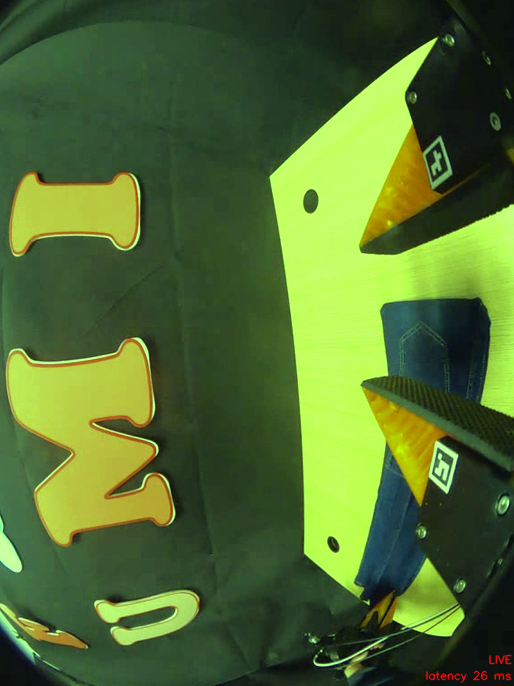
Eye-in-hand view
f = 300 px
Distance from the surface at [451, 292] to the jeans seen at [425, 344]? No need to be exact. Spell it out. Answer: Three inches
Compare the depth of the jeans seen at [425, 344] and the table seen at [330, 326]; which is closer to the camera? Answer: The jeans
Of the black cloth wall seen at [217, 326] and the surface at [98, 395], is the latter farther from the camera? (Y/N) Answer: N
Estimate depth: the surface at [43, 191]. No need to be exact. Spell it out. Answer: Thirteen inches
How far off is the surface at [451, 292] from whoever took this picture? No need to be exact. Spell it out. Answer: Twelve inches
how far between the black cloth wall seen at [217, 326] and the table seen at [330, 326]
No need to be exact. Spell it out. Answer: Ten inches
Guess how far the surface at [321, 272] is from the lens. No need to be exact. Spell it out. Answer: Twenty-two inches
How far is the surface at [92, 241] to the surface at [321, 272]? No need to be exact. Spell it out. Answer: Twenty inches
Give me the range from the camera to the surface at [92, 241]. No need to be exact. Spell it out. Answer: Sixteen inches
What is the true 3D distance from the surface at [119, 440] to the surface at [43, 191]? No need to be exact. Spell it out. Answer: Nineteen inches
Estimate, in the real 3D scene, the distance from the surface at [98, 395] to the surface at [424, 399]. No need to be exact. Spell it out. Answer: Twenty inches
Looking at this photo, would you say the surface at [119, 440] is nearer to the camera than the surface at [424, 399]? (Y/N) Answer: N
